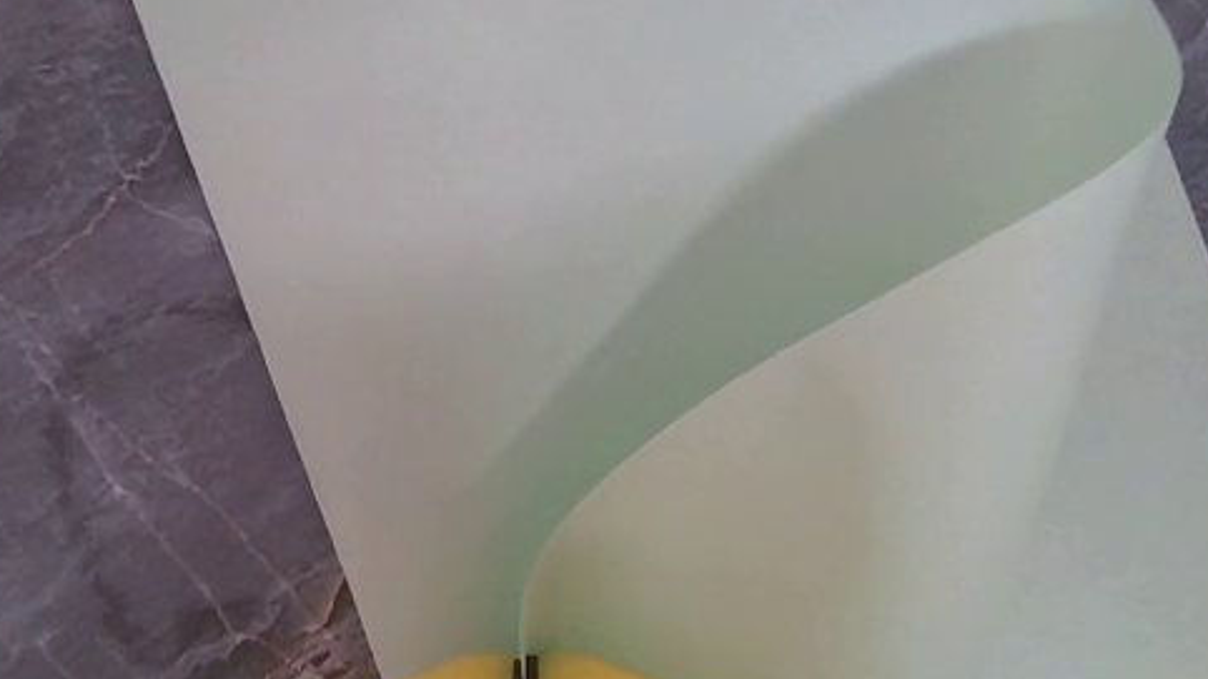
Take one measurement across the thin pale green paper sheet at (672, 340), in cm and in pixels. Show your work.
Physical span ≈ 9.3 cm
Edges: (311, 473), (1163, 160)
Span in pixels = √((1163 - 311)² + (473 - 160)²) = 908 px
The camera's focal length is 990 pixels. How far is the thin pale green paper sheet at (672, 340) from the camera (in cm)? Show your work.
Distance = focal length · physical span / span in pixels = 990 · 9.3 / 908 = 10.1 cm
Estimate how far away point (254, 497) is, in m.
0.095
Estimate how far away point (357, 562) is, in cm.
9.5
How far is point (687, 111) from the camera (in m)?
0.098
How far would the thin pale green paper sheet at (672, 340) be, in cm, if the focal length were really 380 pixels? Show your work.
Distance = focal length · physical span / span in pixels = 380 · 9.3 / 908 = 3.9 cm
